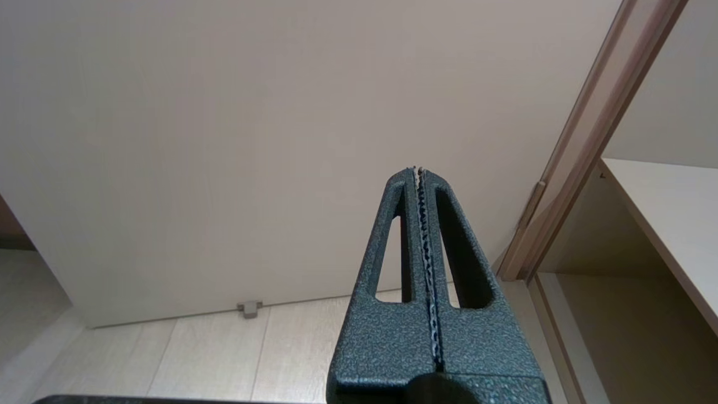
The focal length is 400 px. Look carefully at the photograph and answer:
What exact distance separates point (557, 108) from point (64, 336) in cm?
102.9

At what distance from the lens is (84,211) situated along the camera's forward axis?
63.7 centimetres

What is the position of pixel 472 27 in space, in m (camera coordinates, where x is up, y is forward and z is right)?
(0.242, 0.552, 0.158)

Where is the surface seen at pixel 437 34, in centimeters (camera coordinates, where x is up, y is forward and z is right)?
(23.1, 55.0, 10.9)

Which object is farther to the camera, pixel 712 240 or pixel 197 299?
pixel 197 299

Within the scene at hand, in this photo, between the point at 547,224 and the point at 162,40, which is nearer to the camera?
the point at 162,40

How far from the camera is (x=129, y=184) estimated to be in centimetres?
62.0

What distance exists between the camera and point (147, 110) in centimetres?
54.8

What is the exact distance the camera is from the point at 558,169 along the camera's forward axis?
744mm

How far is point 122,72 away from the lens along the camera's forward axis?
511 mm

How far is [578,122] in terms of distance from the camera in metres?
0.677

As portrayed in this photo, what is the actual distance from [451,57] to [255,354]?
65.4 centimetres

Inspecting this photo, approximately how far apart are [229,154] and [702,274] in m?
0.675

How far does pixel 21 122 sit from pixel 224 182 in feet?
0.840

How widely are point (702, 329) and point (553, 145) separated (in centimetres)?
57.3

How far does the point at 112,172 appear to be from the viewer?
600 millimetres

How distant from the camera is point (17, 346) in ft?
2.640

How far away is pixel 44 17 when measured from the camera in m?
0.460

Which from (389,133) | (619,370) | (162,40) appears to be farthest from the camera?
(619,370)

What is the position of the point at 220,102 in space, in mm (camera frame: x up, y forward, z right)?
(136, 562, -189)

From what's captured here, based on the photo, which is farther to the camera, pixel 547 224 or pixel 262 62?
pixel 547 224

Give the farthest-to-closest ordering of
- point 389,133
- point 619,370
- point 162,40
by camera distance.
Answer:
1. point 619,370
2. point 389,133
3. point 162,40

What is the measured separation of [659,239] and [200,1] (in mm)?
675
